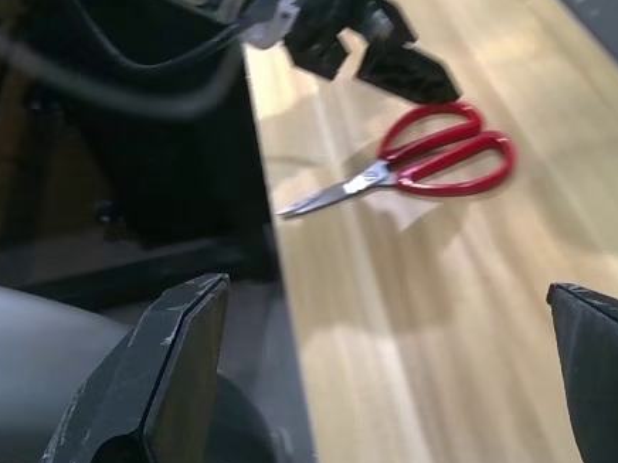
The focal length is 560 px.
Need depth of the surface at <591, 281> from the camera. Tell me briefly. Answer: Along the camera's viewing axis, the surface at <591, 281> is 316 mm out.
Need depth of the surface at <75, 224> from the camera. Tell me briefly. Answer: Along the camera's viewing axis, the surface at <75, 224> is 1259 mm out.
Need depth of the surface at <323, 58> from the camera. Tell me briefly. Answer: Along the camera's viewing axis, the surface at <323, 58> is 338 mm out.
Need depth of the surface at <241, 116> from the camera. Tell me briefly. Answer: Along the camera's viewing axis, the surface at <241, 116> is 841 mm out.
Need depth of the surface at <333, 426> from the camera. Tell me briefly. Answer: Along the camera's viewing axis, the surface at <333, 426> is 279 mm out.
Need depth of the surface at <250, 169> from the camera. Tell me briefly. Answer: Along the camera's viewing axis, the surface at <250, 169> is 897 mm out.
